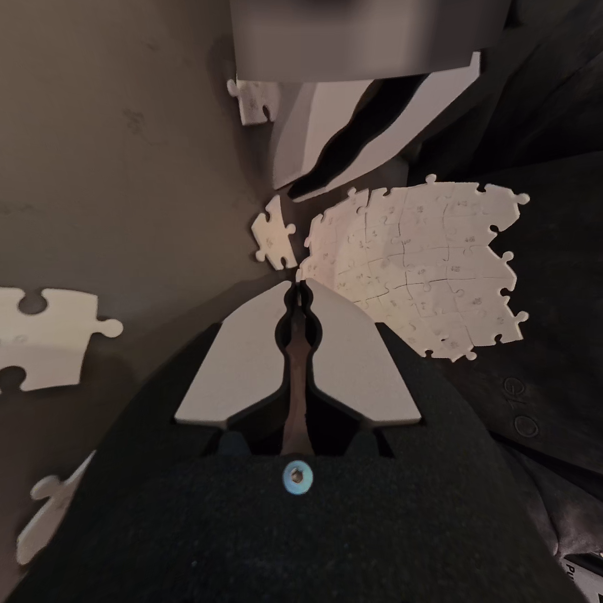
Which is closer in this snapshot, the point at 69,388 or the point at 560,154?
the point at 69,388

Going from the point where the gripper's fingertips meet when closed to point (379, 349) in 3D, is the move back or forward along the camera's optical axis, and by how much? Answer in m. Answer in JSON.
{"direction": "back", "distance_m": 0.060}

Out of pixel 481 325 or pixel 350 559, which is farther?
pixel 481 325

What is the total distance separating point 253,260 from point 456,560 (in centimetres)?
11.9

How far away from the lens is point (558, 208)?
0.870 ft

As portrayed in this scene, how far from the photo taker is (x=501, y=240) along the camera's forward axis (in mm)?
297

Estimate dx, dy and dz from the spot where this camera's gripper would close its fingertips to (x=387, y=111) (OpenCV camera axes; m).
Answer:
(0.038, -0.071, -0.036)

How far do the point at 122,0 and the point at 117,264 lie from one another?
83 mm

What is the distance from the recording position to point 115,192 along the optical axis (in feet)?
0.268

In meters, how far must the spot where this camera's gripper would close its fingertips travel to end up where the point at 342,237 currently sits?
0.052

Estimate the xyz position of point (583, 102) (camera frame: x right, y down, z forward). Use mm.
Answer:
(273, -193, 245)

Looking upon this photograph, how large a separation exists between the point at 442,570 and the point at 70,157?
125mm

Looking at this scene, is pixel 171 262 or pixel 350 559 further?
pixel 171 262

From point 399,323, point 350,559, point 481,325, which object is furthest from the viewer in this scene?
point 399,323

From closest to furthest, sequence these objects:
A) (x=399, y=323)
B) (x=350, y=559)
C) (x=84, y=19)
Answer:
(x=350, y=559) < (x=84, y=19) < (x=399, y=323)

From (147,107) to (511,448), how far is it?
0.448 meters

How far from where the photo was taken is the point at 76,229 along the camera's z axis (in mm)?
75

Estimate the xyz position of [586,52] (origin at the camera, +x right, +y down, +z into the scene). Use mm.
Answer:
(269, -234, 238)

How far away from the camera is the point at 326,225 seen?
15.8 cm

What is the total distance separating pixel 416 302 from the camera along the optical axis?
0.577 feet

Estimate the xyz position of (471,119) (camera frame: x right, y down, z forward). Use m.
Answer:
(0.197, -0.211, 0.294)

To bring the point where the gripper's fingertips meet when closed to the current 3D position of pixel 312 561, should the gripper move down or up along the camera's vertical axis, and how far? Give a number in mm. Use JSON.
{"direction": "down", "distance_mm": 50}

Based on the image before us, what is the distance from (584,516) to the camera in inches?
10.38

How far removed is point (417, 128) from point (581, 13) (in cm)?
29.7

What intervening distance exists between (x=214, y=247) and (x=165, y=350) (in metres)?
0.047

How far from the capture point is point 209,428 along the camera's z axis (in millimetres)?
62

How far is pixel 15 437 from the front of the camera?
6.7 centimetres
